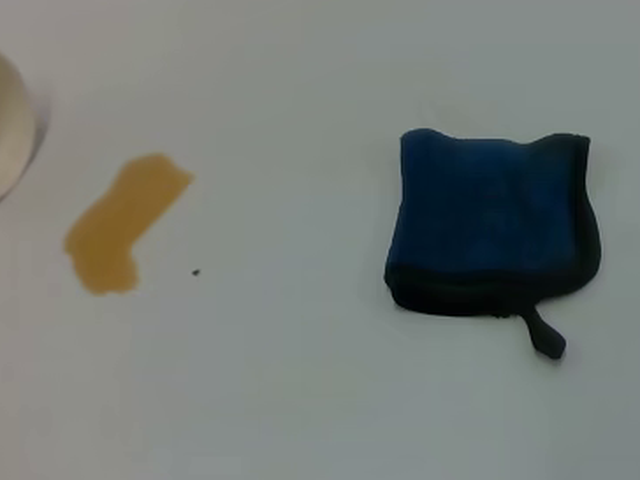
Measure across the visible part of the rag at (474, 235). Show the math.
True size ≈ 11.3 cm
Opposite edges: (395, 225), (599, 251)
Apparent size = sqrt((599 - 395)^2 + (251 - 225)^2) = 206 px
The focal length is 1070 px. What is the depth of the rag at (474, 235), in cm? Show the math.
Distance = focal length * true size / apparent size = 1070 * 11.3 / 206 = 58.7 cm
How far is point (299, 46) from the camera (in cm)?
69.3
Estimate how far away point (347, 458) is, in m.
0.53
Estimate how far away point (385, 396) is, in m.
0.55
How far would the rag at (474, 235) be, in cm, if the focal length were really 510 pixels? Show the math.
Distance = focal length * true size / apparent size = 510 * 11.3 / 206 = 28.0 cm
